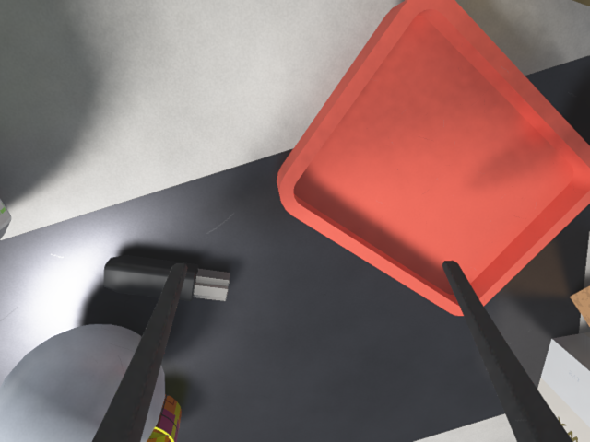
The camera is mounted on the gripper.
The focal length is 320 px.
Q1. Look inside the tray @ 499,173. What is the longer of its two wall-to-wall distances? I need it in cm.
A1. approx. 11.2 centimetres

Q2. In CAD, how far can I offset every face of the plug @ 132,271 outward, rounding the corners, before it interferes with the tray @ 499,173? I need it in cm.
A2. approx. 4.4 centimetres

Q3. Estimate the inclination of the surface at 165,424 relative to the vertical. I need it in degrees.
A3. approx. 2°

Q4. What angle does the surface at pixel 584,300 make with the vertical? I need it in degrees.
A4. approx. 0°

